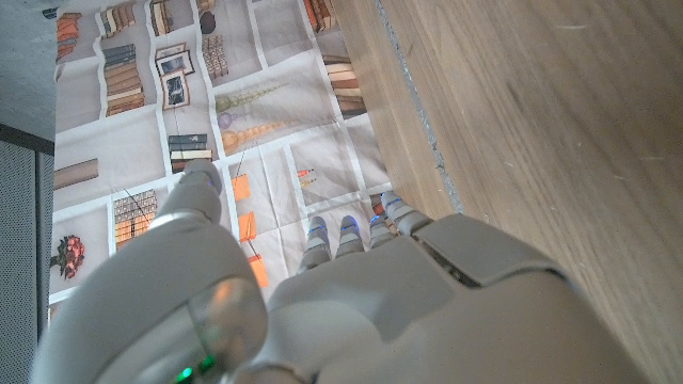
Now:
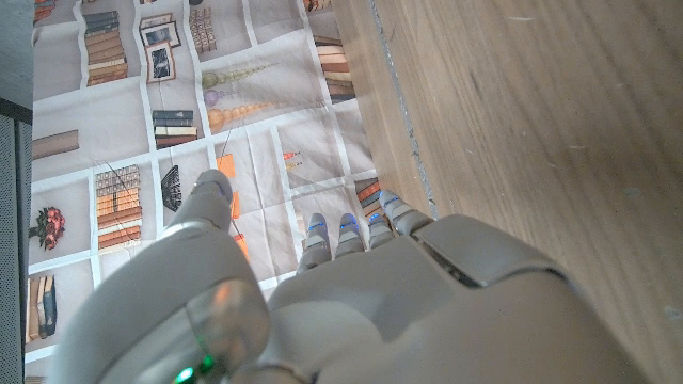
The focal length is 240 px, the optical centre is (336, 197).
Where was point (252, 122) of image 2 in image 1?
[265, 141]
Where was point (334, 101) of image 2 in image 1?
[345, 117]
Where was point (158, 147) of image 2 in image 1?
[174, 171]
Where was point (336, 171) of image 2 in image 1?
[351, 186]
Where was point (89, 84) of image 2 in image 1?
[108, 114]
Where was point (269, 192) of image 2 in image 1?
[284, 211]
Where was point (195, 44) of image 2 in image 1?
[208, 70]
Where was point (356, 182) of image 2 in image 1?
[372, 197]
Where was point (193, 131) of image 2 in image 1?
[208, 154]
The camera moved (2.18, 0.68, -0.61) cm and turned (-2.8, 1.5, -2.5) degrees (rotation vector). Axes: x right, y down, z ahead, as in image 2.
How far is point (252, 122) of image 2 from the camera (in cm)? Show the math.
Match in image 1: (265, 141)
Lens distortion: small
With the camera's turn undone = (265, 141) rotated by (2.8, -1.5, 2.5) degrees = (260, 125)
Shift in x = 260 - 252 = 8 px, too small to triangulate
Depth by eye ~ 58.5 cm
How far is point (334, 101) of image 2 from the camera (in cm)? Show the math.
Match in image 1: (345, 117)
Lens distortion: small, but non-square pixels can throw off triangulation
Depth by eye ~ 59.4 cm
